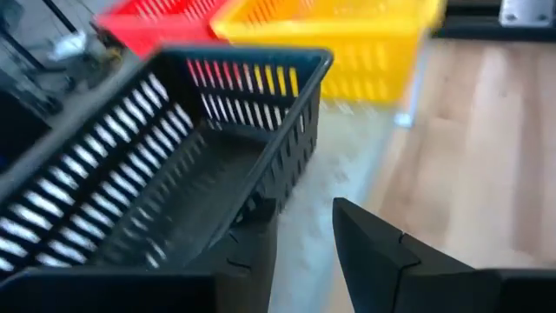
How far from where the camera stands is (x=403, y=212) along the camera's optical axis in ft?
0.850

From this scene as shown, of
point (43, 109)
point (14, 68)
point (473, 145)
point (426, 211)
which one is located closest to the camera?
point (426, 211)

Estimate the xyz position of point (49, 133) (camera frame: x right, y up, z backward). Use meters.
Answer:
(-1.737, 0.194, -2.098)

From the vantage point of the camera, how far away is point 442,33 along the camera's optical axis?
15.07 inches

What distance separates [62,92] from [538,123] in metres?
3.026

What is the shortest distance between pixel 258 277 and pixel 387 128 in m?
0.290

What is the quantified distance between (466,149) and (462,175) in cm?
3.1

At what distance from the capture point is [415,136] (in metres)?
0.305

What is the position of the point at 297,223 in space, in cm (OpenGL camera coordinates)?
(1.7, -6.3, -27.9)

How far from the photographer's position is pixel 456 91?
32.7 centimetres

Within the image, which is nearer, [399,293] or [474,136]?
[399,293]

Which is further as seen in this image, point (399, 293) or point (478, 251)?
point (478, 251)

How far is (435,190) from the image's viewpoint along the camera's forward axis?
264mm

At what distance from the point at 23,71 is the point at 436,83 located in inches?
132.94

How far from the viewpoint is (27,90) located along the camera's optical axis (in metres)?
2.088

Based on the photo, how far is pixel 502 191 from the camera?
0.248 m

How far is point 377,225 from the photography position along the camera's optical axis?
81 millimetres

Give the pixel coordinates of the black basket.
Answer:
[200, 156]
